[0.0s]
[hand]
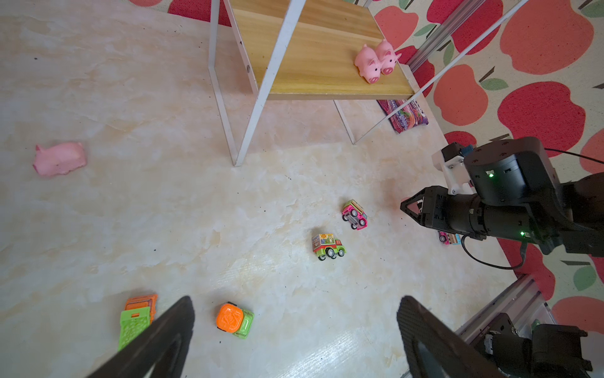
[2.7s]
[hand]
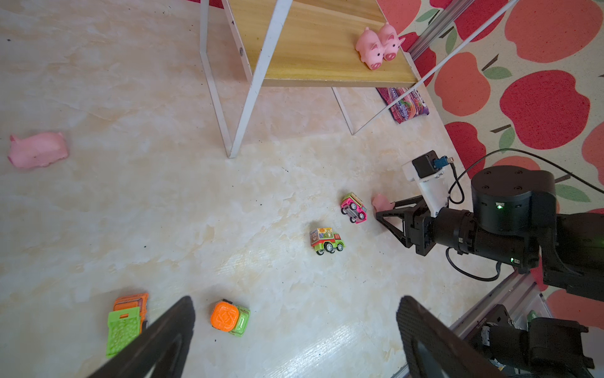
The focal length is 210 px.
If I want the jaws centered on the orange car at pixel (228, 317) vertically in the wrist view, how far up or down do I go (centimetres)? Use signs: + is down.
14.9
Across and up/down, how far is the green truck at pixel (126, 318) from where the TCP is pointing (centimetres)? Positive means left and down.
17.0, 12.0
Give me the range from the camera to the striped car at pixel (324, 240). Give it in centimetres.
33.7
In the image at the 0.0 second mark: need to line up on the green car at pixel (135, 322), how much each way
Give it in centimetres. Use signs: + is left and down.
16.8, 13.3
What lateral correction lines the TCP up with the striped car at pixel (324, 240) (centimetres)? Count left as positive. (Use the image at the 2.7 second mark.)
-4.7
